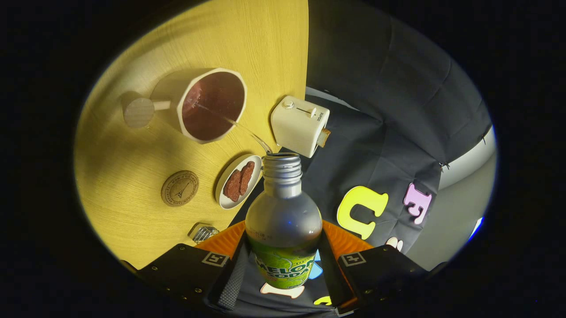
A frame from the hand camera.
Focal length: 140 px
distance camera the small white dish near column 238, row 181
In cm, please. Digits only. 41.2
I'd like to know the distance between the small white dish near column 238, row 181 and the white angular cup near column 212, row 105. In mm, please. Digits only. 303
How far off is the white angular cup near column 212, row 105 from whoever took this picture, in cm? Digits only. 14.8
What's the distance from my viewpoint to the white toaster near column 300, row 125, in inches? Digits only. 15.7
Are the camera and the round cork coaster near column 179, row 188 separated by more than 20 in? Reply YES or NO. NO
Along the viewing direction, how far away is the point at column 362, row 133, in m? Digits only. 0.832
